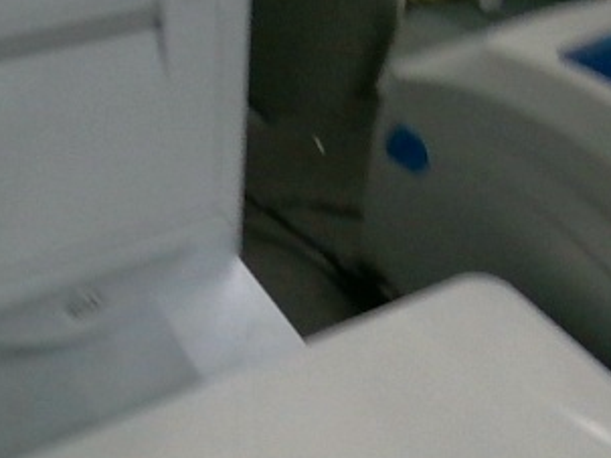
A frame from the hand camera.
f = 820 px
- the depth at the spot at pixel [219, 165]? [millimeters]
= 324
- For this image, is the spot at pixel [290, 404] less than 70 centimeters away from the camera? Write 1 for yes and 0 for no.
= 1
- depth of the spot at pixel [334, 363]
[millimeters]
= 354
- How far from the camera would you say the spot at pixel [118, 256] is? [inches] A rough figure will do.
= 13
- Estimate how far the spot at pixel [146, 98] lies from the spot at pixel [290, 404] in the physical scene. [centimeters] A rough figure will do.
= 14
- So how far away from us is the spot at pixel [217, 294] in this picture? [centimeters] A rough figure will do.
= 43
